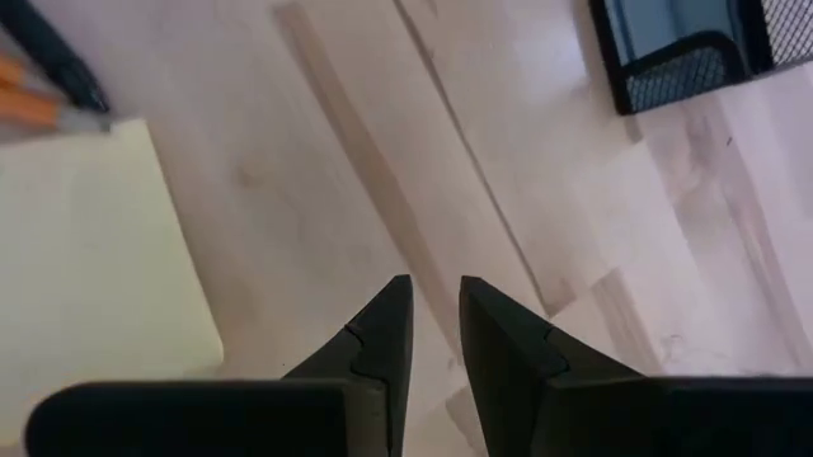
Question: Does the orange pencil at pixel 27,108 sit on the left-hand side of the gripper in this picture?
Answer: yes

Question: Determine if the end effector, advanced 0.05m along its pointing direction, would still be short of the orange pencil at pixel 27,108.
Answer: no

